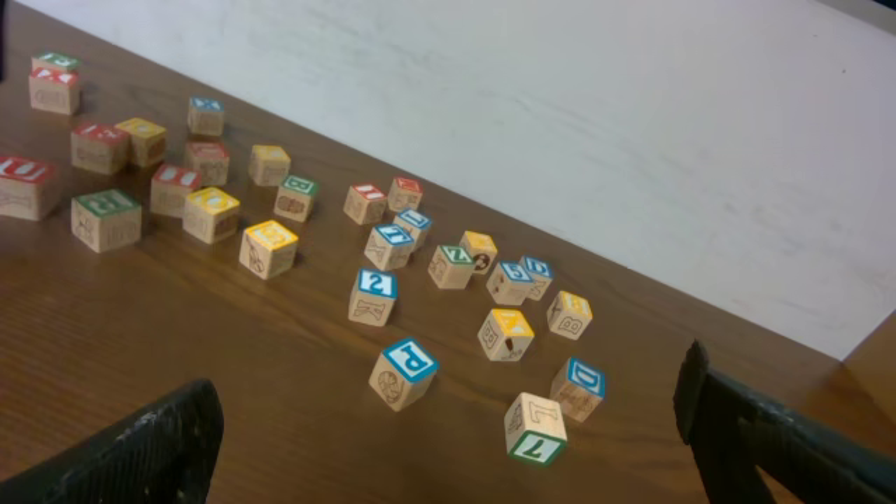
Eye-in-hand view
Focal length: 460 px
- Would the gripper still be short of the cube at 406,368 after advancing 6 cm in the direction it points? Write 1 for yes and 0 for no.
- 1
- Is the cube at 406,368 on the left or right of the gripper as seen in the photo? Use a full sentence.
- With the gripper as reference, the cube at 406,368 sits to the left.
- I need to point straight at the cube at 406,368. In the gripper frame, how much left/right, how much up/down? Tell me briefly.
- The gripper should go 2.5 cm left and 11.7 cm down.
